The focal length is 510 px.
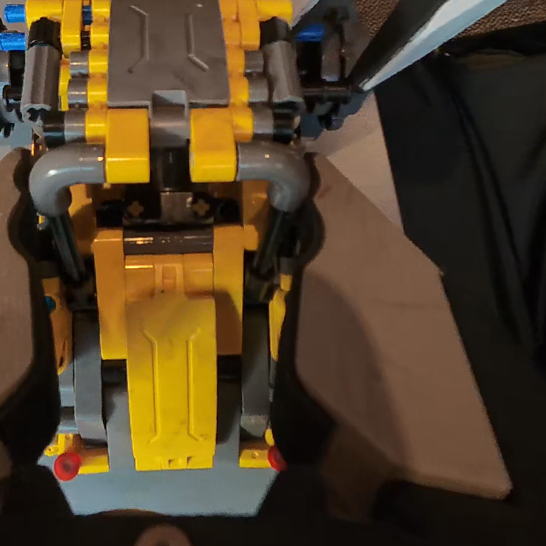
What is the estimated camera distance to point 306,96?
13.5 centimetres

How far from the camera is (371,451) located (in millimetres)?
71

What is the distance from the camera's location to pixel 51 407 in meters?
0.07

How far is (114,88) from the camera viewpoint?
89 mm

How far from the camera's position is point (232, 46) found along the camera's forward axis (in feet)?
0.34

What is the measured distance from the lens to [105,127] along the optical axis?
0.289 ft

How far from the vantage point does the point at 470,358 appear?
0.09m

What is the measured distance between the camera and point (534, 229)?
31.8cm

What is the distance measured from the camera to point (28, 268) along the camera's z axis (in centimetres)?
8.4
